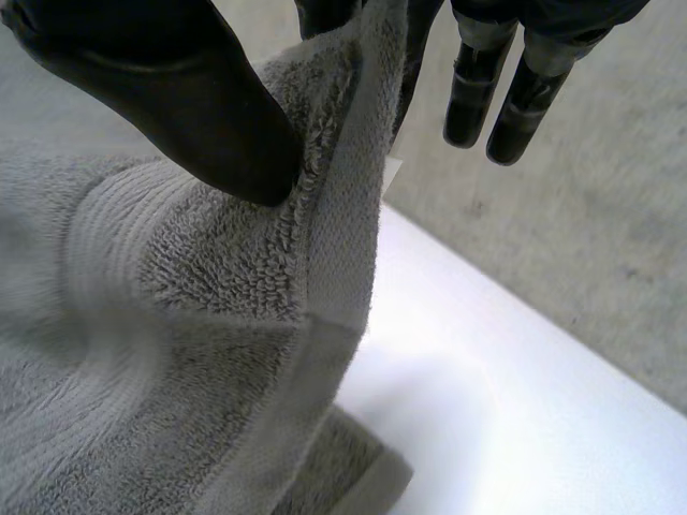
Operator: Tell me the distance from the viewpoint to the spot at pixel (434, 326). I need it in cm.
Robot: 45.1cm
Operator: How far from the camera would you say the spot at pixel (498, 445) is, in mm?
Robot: 363mm
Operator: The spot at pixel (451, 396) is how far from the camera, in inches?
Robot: 15.3in
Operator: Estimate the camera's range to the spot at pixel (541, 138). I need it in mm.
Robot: 541mm
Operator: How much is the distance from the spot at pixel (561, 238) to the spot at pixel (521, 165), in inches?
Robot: 4.3in
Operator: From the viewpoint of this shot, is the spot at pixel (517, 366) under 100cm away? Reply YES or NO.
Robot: YES
